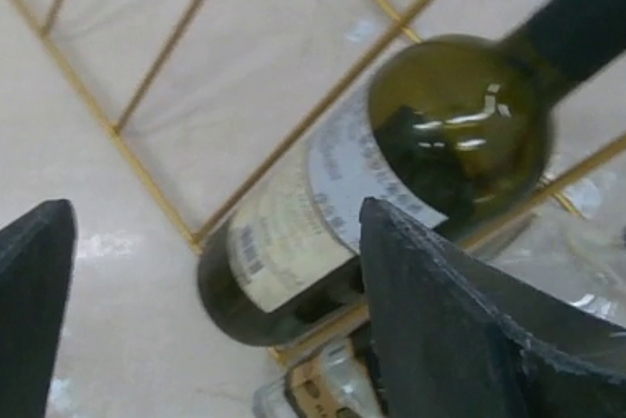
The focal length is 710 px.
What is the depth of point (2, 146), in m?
0.477
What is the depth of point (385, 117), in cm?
25.6
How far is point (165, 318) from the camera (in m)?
0.436
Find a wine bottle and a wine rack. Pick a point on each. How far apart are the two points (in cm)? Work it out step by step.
Wine bottle: pixel (432, 143), depth ≈ 24.3 cm
Wine rack: pixel (42, 18), depth ≈ 49.0 cm
Offset across the image ≈ 21.4 cm
Depth offset = 49.0 − 24.3 = 24.7 cm
Distance = √(offset across the image² + depth offset²) = √(21.4² + 24.7²) = 32.7 cm
